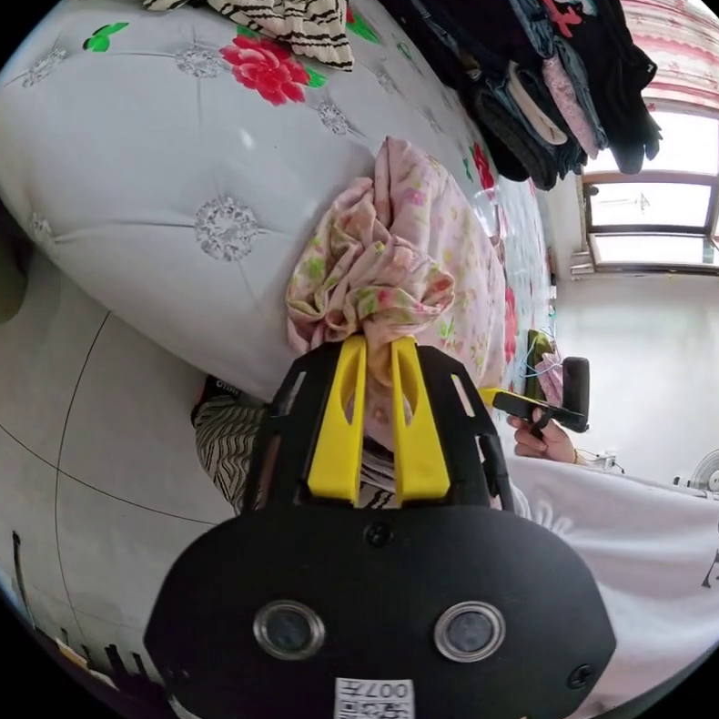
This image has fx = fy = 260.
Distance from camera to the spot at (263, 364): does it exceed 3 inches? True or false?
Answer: True
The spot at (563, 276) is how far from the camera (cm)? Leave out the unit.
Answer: 199.2
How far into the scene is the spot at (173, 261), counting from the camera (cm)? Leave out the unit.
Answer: 10.5
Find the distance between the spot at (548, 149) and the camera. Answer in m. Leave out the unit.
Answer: 0.412
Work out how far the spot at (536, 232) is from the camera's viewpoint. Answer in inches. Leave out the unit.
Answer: 46.8
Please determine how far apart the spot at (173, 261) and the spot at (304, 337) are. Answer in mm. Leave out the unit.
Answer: 83
